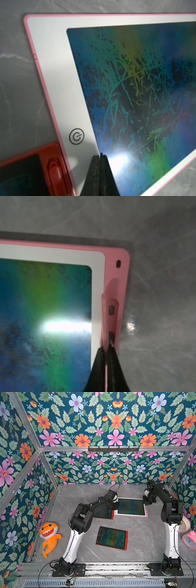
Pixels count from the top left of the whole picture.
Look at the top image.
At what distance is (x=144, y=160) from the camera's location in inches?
4.51

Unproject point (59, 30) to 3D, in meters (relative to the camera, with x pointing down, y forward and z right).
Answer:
(-0.051, 0.090, -0.031)

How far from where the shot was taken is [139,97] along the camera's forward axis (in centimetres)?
11.6

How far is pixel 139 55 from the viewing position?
0.119 m

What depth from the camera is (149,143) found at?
0.118 metres

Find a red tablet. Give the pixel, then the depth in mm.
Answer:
(54, 149), 87 mm

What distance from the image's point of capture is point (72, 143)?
9.0 cm

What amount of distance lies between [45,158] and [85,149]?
31mm

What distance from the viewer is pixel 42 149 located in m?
0.084

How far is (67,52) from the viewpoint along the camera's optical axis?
9.2 cm

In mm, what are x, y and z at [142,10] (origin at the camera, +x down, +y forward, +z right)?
(-96, 126, 52)

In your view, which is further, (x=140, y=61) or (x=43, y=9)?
(x=140, y=61)

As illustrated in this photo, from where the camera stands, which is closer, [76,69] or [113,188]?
[113,188]

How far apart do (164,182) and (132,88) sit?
0.363 feet

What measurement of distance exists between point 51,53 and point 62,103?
3.7cm

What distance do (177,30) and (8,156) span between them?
0.220m

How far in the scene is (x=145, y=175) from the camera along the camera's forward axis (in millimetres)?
115
